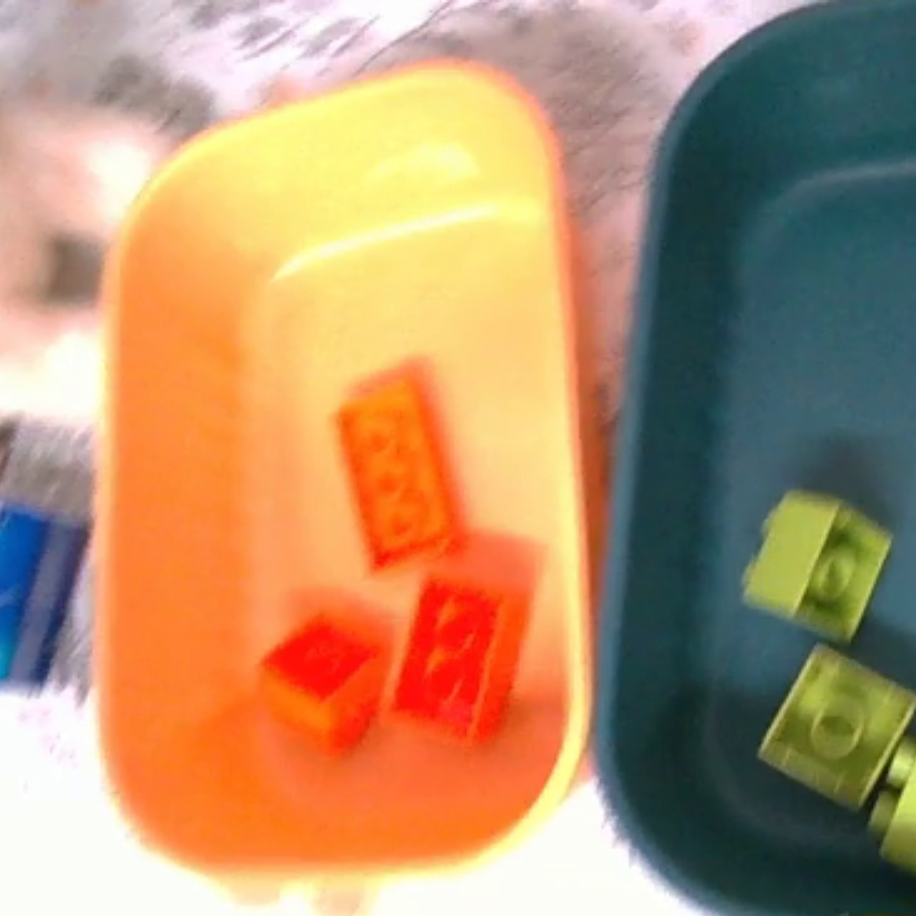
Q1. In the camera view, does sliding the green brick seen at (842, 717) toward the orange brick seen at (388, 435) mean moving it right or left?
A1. left

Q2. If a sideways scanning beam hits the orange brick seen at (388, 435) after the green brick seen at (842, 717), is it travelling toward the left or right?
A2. left

